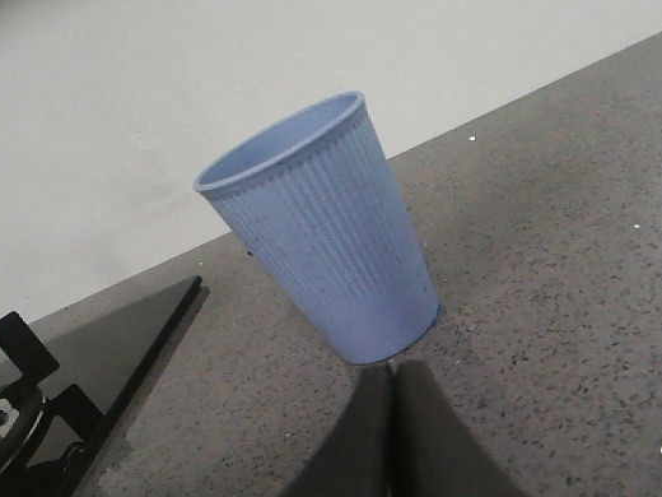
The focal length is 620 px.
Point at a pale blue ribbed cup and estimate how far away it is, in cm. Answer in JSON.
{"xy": [307, 193], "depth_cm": 23.6}
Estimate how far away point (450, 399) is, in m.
0.24
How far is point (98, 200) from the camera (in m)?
0.59
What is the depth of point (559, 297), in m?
0.26
